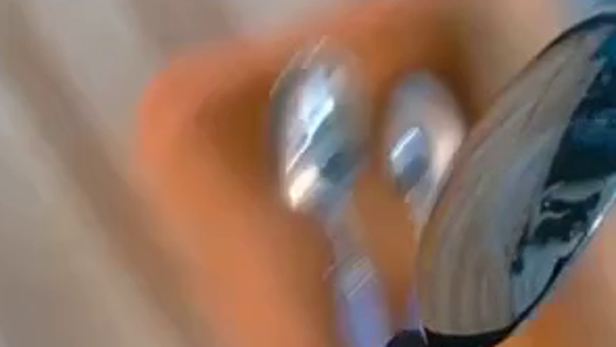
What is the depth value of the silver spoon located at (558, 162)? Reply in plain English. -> About 3.3 inches from the camera.
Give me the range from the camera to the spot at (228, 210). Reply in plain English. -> That's 9.2 inches.
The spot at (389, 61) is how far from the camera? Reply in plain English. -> Roughly 8.7 inches from the viewpoint.
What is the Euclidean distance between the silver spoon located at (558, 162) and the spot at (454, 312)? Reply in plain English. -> Close to 1.0 inches.
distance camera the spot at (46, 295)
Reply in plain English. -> I'd say 8.7 inches.
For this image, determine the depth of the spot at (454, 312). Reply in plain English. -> 3.6 inches, roughly.
